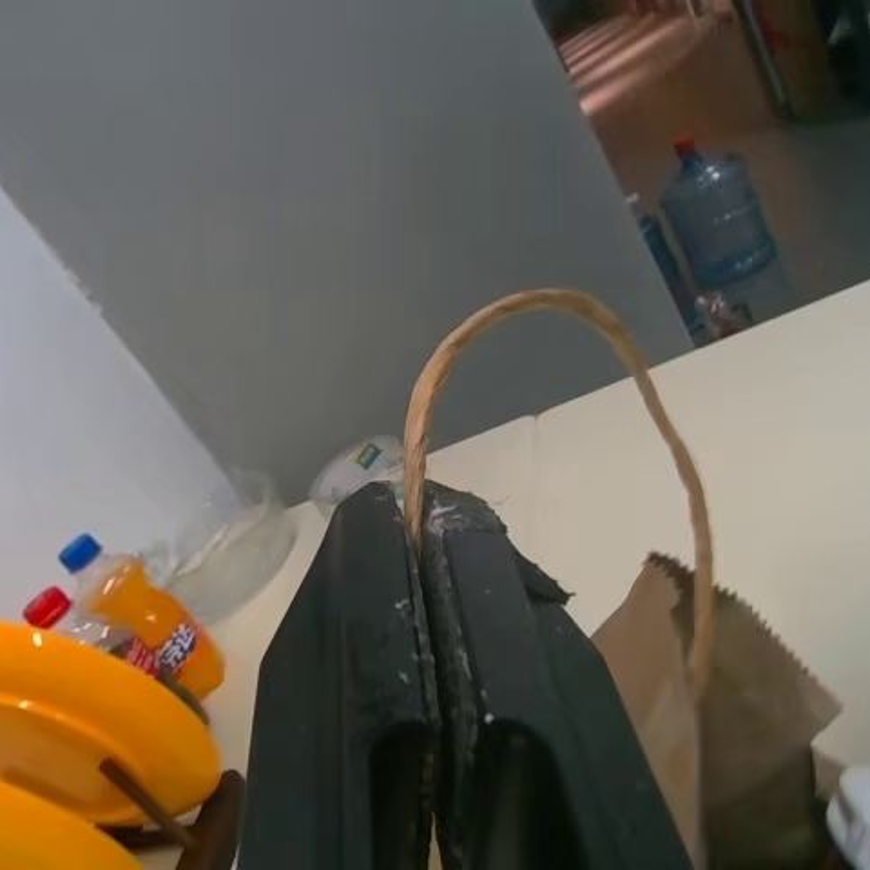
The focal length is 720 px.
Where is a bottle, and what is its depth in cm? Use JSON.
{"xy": [115, 589], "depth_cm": 51.7}
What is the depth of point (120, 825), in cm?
42.6
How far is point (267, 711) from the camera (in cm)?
6.3
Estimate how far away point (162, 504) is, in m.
0.782
